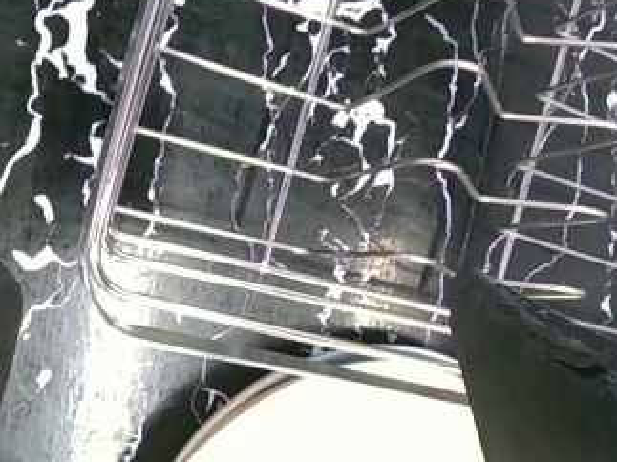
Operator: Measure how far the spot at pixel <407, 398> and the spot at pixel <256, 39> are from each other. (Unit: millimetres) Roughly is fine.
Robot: Going straight from the spot at pixel <407, 398> to the spot at pixel <256, 39> covers 169 mm.
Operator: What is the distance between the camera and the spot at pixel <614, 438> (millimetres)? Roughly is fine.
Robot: Measured from the camera, the spot at pixel <614, 438> is 91 mm away.
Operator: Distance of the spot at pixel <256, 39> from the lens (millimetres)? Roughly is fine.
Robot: From where the picture was taken, the spot at pixel <256, 39> is about 304 mm away.
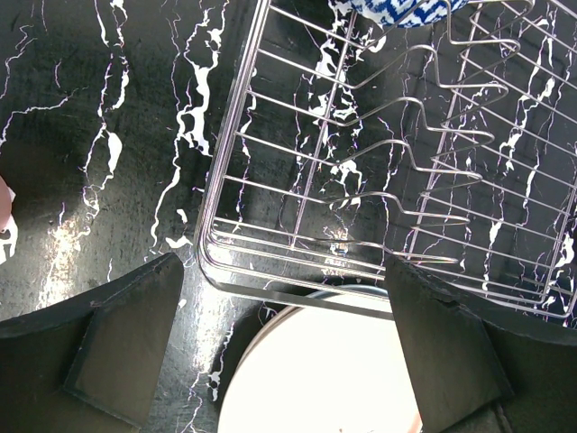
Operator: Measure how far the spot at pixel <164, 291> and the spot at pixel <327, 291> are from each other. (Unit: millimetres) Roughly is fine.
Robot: Going straight from the spot at pixel <164, 291> to the spot at pixel <327, 291> covers 193 mm.
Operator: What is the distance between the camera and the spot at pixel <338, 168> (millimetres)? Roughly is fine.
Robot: Measured from the camera, the spot at pixel <338, 168> is 300 mm away.
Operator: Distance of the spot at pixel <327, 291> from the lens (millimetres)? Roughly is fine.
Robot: From where the picture was taken, the spot at pixel <327, 291> is about 300 mm away.
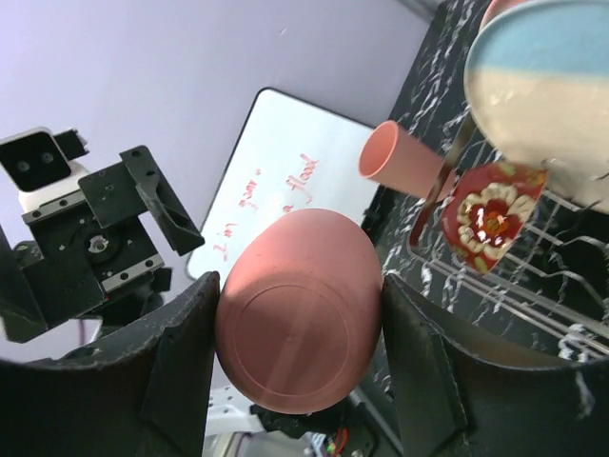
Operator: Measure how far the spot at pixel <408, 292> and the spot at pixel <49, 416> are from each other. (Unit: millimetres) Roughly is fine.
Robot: Going straight from the spot at pixel <408, 292> to the spot at pixel <49, 416> covers 102 mm.
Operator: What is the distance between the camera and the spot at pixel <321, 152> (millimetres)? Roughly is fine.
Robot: Measured from the camera, the spot at pixel <321, 152> is 713 mm away.
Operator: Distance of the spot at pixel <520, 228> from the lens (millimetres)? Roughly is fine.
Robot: From where the picture was taken, the spot at pixel <520, 228> is about 307 mm away.
